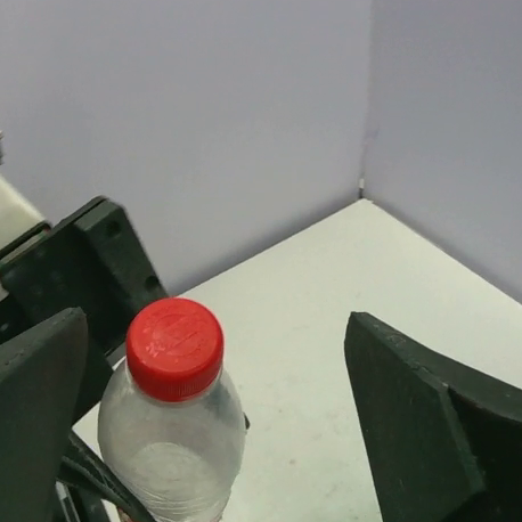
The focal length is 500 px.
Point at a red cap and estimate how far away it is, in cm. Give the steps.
Pixel: (176, 339)
Opposite edges: (174, 298), (174, 401)
Span in the image = 401 - 298 = 103 px
Physical span ~ 3.3 cm
Depth = focal length * physical span / span in the image = 500 * 3.3 / 103 = 16.0 cm
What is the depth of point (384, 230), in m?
0.960
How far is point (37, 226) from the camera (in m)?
0.222
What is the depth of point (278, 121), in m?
0.815
